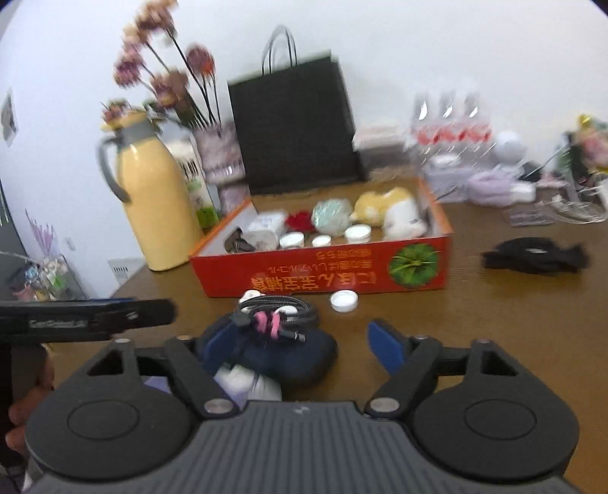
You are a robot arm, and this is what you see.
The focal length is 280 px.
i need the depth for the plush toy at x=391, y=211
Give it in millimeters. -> 415
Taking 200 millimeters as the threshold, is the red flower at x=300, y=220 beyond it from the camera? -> Yep
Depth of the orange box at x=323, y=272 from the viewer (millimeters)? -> 323
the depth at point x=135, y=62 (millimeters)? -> 410
